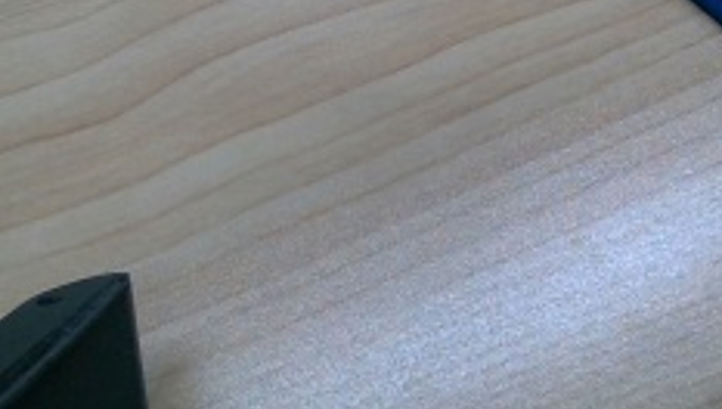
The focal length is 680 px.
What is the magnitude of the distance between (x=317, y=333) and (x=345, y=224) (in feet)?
0.063

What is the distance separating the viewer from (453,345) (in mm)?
100

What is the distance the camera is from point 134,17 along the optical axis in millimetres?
140

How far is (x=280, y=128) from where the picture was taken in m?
0.123

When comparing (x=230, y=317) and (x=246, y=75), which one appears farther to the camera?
(x=246, y=75)

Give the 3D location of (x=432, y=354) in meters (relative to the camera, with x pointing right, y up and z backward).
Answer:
(0.011, -0.023, -0.099)

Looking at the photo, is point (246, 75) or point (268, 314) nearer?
point (268, 314)

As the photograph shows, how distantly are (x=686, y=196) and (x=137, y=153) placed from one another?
0.312 feet

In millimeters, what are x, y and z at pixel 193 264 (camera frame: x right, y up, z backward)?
(-27, -10, -110)

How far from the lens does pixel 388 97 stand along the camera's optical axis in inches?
4.93

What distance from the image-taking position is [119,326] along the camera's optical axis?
79 millimetres

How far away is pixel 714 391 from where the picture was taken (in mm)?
93

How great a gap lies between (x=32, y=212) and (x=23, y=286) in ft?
0.046

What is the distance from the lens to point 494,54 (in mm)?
130

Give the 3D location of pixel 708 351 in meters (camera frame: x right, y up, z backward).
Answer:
(0.053, -0.022, -0.097)

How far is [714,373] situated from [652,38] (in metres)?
0.067

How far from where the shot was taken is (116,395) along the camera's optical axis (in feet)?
0.255

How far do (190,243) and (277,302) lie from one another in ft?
0.060

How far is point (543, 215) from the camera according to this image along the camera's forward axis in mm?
110

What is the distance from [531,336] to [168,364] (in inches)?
2.16
